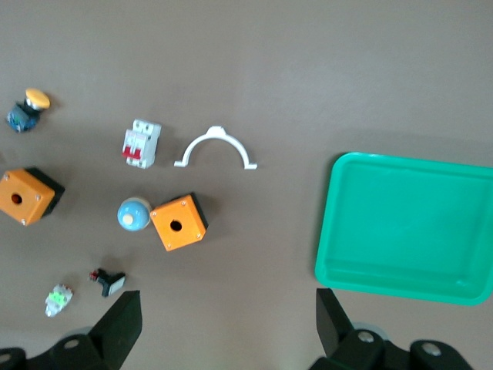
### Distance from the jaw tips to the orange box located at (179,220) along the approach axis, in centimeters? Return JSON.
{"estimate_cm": 36.0}

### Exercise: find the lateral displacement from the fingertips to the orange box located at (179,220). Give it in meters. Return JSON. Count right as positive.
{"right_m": -0.108}

